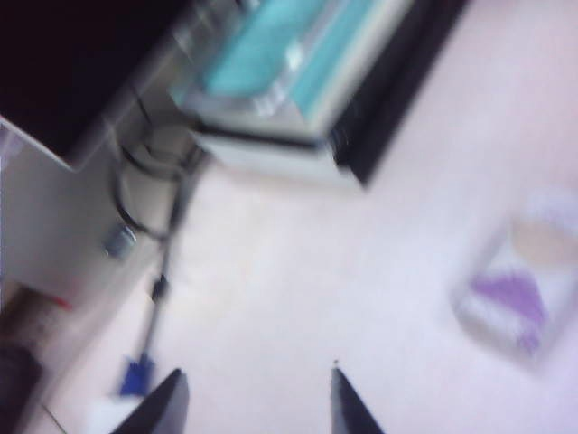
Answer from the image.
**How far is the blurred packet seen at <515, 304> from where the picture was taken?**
237 mm

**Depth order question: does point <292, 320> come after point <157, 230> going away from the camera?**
nope

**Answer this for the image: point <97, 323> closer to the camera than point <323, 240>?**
nope

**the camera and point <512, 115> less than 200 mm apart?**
nope

